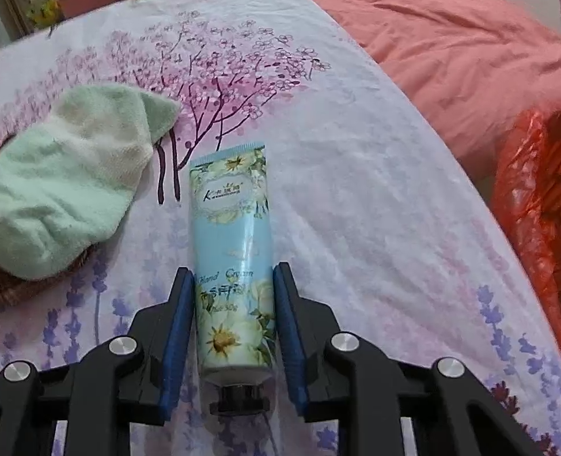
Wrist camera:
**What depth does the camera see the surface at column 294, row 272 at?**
5.3 inches

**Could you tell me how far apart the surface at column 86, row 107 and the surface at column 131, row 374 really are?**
5.7 inches

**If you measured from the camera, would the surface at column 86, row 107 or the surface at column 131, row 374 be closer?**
The surface at column 131, row 374

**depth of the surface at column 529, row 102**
22.7 inches

